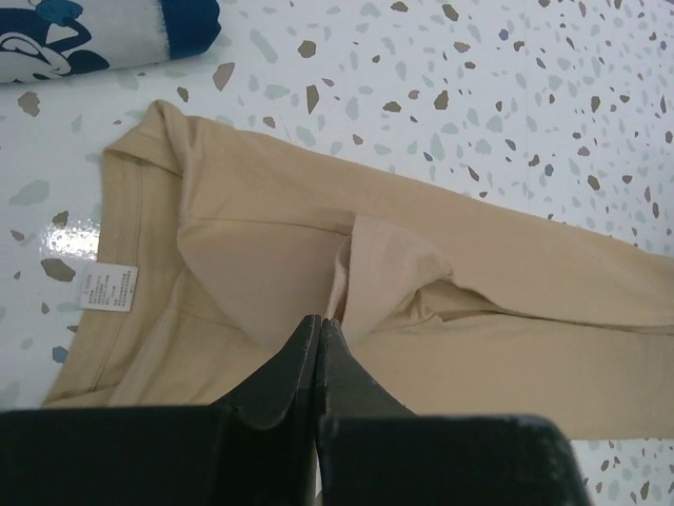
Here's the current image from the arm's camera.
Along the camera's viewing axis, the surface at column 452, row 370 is 0.369 m out.
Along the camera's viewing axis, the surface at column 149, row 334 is 0.278 m out.
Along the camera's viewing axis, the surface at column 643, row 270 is 0.485 m out.
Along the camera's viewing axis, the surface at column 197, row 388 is 0.287 m out.
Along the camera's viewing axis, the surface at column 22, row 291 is 0.258 m out.
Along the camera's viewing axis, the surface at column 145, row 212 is 0.289 m out.
